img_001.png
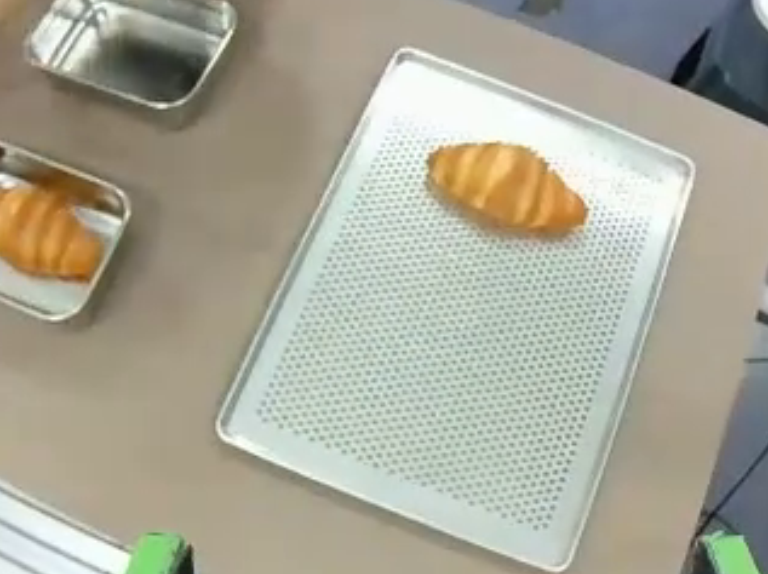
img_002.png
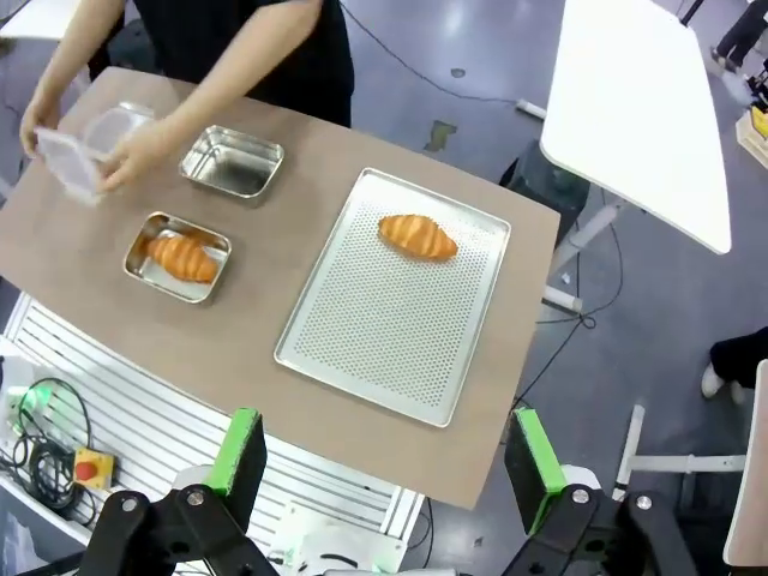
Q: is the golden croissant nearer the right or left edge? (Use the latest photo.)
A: left
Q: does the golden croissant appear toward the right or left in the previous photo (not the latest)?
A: left
